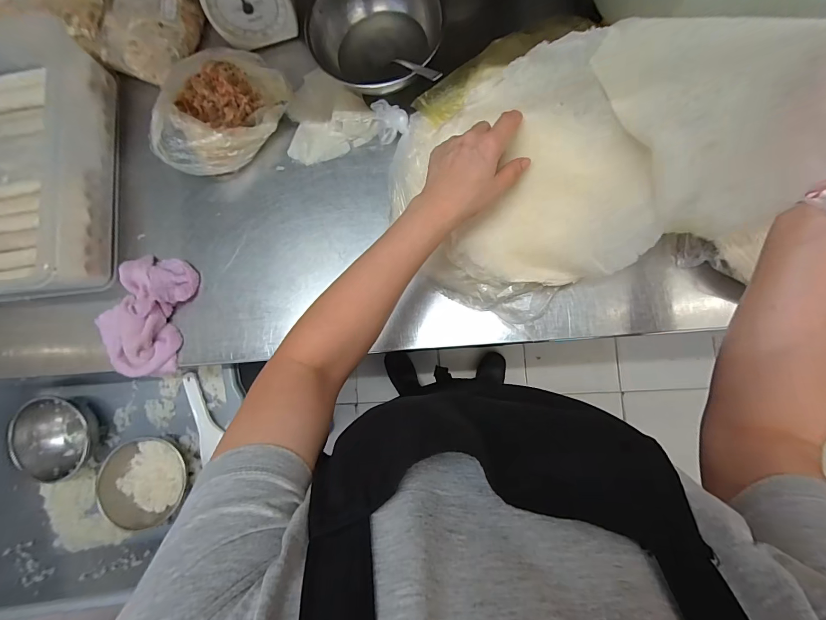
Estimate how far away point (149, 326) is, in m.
0.51
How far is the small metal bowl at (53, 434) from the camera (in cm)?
78.1
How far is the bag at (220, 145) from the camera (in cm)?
50.6
